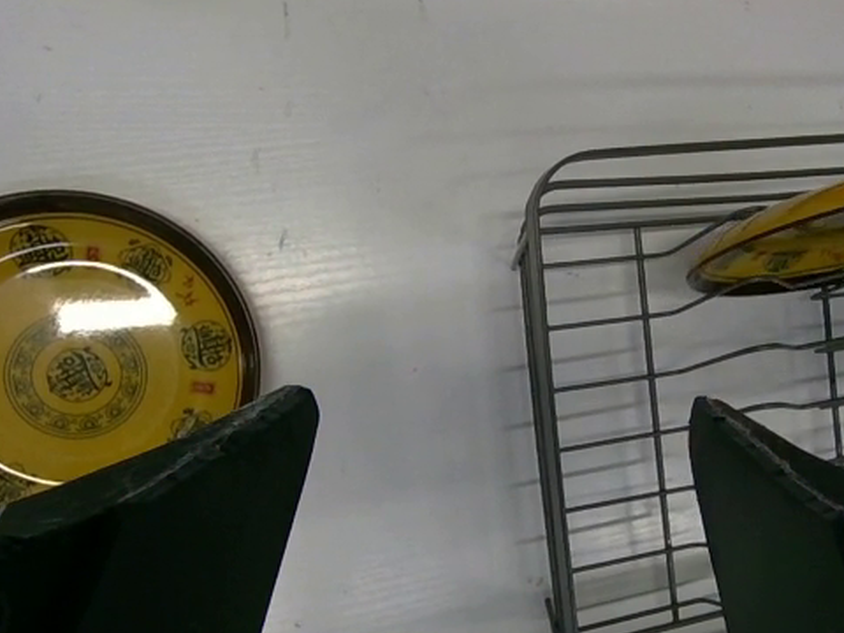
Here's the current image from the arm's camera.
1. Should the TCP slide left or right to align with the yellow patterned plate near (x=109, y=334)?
Left.
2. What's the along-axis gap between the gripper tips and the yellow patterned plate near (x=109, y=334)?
4.1 in.
